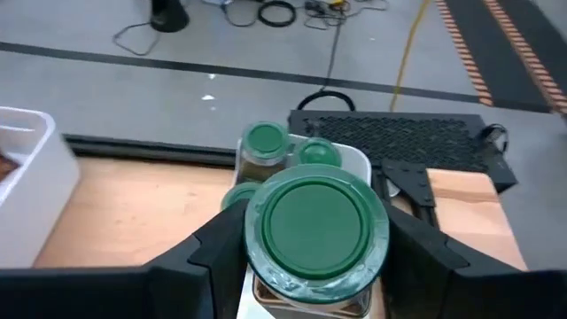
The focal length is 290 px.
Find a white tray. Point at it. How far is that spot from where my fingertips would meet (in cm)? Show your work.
Where the fingertips would meet: at (313, 208), depth ≈ 10.9 cm
White tray: at (36, 189), depth ≈ 26.7 cm
Forward = object depth - fingertip depth = 26.7 - 10.9 = 15.8 cm
Right of the fingertips ≈ -24.4 cm
Down from the fingertips ≈ 0.9 cm
Distance = √(forward² + right² + down²) = √(15.8² + (-24.4)² + 0.9²) = 29.1 cm
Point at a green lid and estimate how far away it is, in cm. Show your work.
Location: (315, 151)
Opposite edges: (295, 149), (340, 153)
Span in pixels = √((340 - 295)² + (153 - 149)²) = 45 px
Actual span ≈ 4.3 cm
Distance from the camera = focal length × actual span / span in pixels = 290 × 4.3 / 45 = 27.7 cm
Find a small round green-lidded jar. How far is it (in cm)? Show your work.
Location: (317, 230)
Opposite edges: (249, 203), (380, 268)
Span in pixels = √((380 - 249)² + (268 - 203)²) = 146 px
Actual span ≈ 4.2 cm
Distance from the camera = focal length × actual span / span in pixels = 290 × 4.2 / 146 = 8.3 cm
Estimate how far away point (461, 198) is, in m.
0.388
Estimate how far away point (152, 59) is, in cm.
169.2
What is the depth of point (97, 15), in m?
1.865
